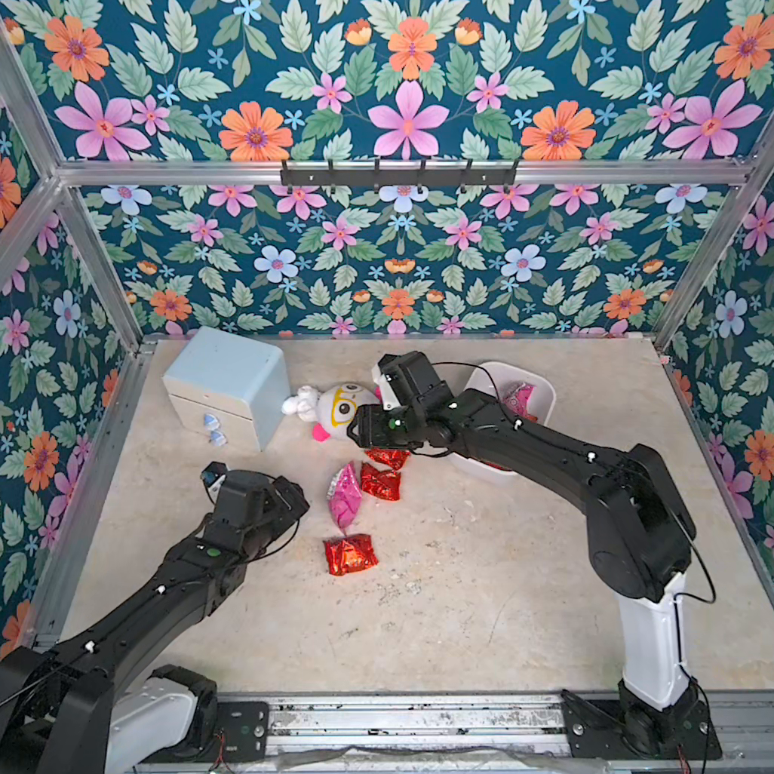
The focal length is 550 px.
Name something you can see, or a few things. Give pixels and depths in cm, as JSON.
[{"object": "small white plush bunny", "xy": [302, 402], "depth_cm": 105.7}]
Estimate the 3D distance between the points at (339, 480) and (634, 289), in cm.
74.7
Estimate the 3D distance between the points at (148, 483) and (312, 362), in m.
0.406
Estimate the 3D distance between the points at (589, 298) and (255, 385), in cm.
73.2
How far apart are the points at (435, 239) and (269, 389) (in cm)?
44.2
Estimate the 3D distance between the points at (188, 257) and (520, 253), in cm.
66.3
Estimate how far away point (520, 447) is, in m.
0.611
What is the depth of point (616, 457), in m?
0.556
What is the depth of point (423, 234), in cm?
106.9
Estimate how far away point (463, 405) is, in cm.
69.5
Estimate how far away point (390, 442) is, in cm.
83.8
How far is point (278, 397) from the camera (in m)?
1.063
